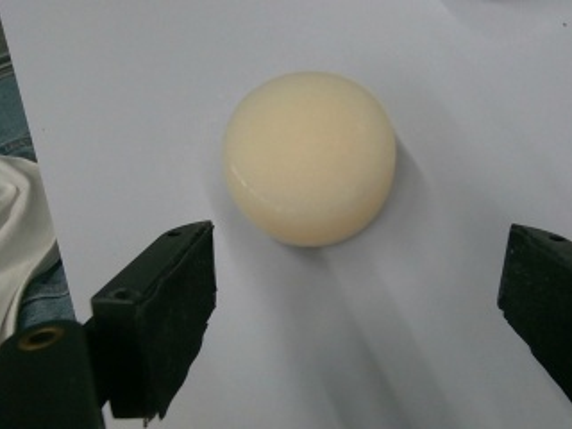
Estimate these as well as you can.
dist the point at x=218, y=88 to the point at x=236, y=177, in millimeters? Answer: 80 mm
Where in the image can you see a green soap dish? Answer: Green soap dish not found
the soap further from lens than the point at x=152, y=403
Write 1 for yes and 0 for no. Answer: 1
